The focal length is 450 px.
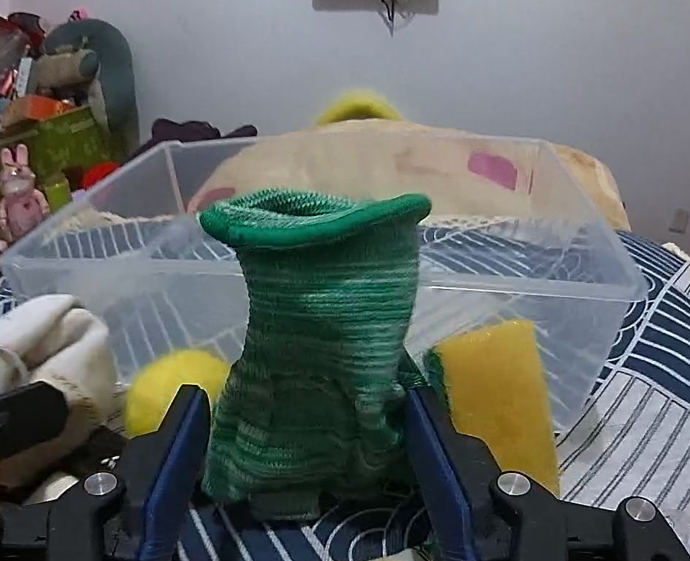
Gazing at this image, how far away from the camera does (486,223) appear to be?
0.299 m

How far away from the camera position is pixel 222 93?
1.525m

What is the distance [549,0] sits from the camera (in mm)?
1134

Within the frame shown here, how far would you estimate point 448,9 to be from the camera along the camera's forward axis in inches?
48.51

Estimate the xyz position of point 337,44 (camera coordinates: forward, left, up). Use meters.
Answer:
(1.367, 0.010, 0.791)

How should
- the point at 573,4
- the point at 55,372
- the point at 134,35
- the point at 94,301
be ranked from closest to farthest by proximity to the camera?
1. the point at 55,372
2. the point at 94,301
3. the point at 573,4
4. the point at 134,35

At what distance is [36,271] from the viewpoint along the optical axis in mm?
154

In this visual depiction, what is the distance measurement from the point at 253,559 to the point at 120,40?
1800mm

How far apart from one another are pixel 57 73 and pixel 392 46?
125.7 cm

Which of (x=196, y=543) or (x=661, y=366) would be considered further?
(x=661, y=366)

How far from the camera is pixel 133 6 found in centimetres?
136.4

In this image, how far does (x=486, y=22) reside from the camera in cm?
122.8

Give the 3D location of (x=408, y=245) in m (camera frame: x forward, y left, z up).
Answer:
(0.105, -0.015, 0.008)

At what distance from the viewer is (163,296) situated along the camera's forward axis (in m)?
0.150

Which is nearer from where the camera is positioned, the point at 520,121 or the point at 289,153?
the point at 289,153

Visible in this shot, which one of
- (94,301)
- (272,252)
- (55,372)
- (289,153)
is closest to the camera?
(272,252)

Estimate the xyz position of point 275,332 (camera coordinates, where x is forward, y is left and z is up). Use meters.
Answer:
(0.107, 0.017, -0.012)

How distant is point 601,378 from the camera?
6.83 inches

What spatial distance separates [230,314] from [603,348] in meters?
0.128

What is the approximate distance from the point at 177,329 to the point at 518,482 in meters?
0.130

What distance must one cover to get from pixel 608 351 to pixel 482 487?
8.8cm

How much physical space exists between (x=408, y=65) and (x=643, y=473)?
146.1cm

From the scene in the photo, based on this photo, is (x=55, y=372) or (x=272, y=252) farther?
(x=55, y=372)
